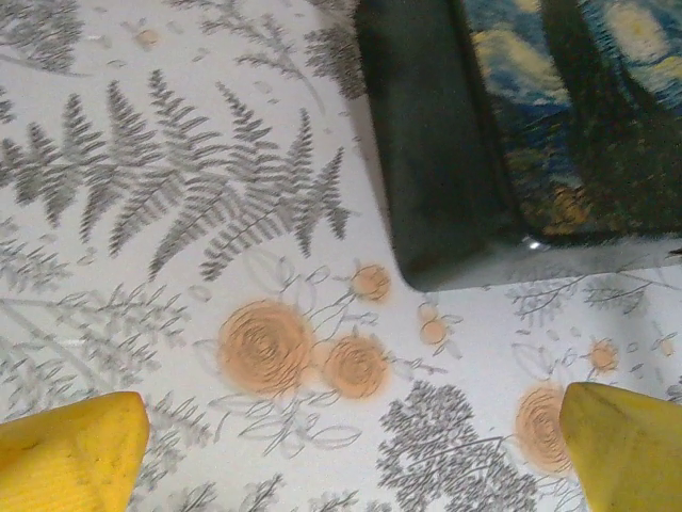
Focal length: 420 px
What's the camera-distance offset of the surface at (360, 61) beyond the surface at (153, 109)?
1.6 in
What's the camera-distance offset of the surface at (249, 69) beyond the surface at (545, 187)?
3.1 in
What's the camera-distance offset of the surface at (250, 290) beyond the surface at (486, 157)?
2.0 in
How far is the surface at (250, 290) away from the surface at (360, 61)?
5.7 in
